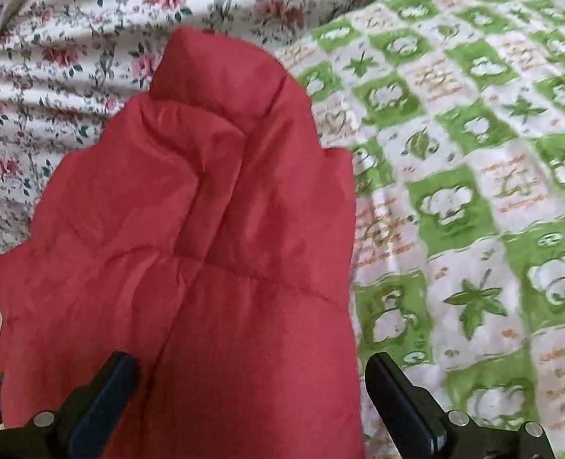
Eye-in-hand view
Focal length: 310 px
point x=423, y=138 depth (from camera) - 16.6 centimeters.
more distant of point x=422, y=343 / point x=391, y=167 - Point x=391, y=167.
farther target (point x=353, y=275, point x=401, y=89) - Point x=401, y=89.
